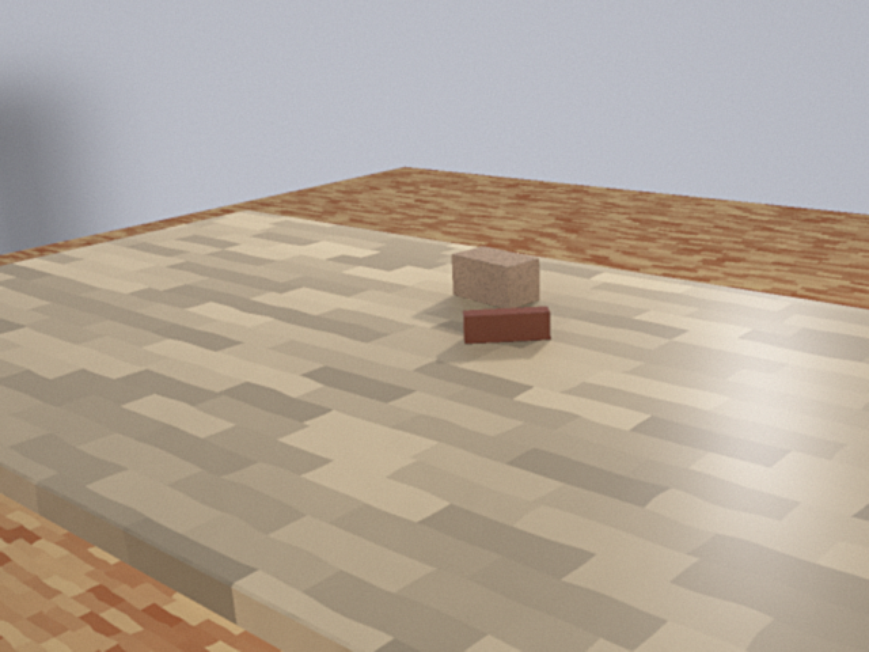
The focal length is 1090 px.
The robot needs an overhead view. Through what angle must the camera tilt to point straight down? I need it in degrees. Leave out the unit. 73
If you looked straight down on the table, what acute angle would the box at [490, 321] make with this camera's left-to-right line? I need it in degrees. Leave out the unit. 1
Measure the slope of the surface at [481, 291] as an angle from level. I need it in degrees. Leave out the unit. 90
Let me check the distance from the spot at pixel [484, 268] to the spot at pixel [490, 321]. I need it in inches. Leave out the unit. 5.5
